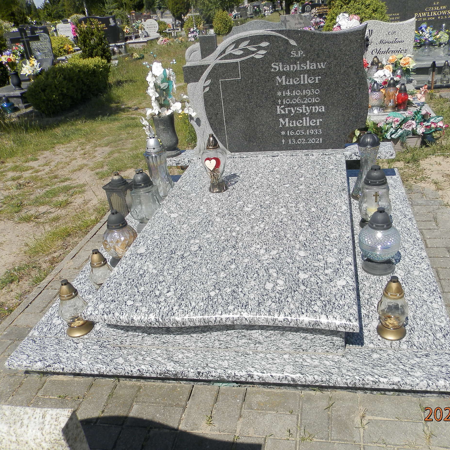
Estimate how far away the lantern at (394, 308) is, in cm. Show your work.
Opposite edges: (393, 275), (391, 340)
Physical size ~ 24.0 cm
Apparent size = sqrt((393 - 391)**2 + (340 - 275)**2) = 65 px
Focal length ~ 450 px
Depth = focal length * physical size / apparent size = 450 * 24.0 / 65 = 166.2 cm
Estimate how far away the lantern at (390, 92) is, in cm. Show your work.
Opposite edges: (392, 77), (389, 112)
Physical size ~ 31.6 cm
Apparent size = sqrt((392 - 389)**2 + (112 - 77)**2) = 35 px
Depth = focal length * physical size / apparent size = 450 * 31.6 / 35 = 406.3 cm
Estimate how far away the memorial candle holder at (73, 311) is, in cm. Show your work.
Opposite edges: (63, 279), (82, 335)
Physical size ~ 24.6 cm
Apparent size = sqrt((82 - 63)**2 + (335 - 279)**2) = 59 px
Depth = focal length * physical size / apparent size = 450 * 24.6 / 59 = 187.6 cm
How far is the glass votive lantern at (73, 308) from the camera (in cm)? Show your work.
Opposite edges: (63, 279), (82, 336)
Physical size ~ 24.5 cm
Apparent size = sqrt((82 - 63)**2 + (336 - 279)**2) = 60 px
Depth = focal length * physical size / apparent size = 450 * 24.5 / 60 = 183.8 cm
